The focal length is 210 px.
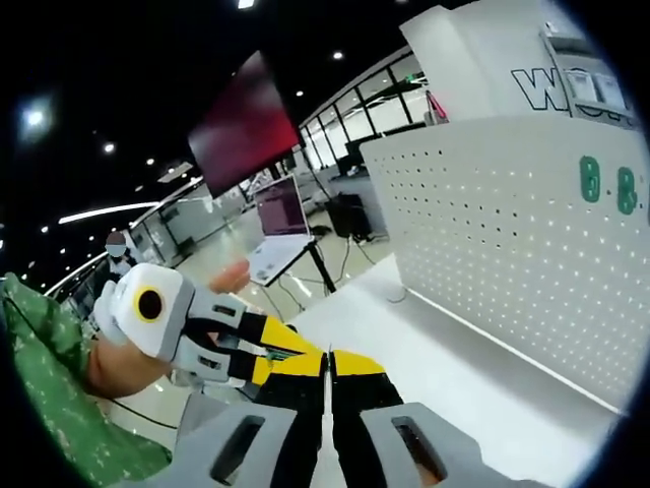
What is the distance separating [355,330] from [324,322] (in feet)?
0.330

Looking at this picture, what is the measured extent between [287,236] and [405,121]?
3.629 m

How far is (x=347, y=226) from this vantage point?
8.929 feet

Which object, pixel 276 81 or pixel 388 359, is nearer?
pixel 388 359

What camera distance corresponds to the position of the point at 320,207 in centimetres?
463.7

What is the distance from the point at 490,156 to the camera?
0.581ft

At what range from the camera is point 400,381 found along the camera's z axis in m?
0.323

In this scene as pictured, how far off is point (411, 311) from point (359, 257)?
6.418 feet

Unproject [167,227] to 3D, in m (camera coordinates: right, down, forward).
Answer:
(-4.670, -0.710, 4.926)

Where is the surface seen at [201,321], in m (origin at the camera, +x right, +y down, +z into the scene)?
(-0.108, 0.060, 0.154)

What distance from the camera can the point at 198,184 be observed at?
16.632ft

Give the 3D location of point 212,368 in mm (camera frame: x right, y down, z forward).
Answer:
(-93, 94, 137)

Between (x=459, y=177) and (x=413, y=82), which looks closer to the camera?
(x=459, y=177)

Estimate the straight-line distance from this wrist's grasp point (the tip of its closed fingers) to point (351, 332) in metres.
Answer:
0.382

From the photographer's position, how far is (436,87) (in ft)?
5.630

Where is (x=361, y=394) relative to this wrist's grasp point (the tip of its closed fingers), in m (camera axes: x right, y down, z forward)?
(0.001, -0.003, -0.063)

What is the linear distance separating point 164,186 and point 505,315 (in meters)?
6.829

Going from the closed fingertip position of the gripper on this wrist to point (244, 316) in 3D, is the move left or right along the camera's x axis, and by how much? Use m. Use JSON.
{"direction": "left", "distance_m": 0.077}

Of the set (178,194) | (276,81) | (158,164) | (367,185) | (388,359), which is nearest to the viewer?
(388,359)

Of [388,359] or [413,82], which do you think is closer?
[388,359]

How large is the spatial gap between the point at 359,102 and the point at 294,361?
16.571 ft

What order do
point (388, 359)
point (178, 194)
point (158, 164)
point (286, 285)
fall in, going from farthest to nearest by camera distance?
point (178, 194), point (158, 164), point (286, 285), point (388, 359)

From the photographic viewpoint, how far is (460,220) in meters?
0.273

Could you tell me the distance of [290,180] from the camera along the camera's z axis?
2.392 feet

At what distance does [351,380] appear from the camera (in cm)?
7.5

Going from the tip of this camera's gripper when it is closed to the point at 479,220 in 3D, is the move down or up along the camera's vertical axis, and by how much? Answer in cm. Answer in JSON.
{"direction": "up", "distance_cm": 9.9}

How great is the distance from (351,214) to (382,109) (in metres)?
2.638
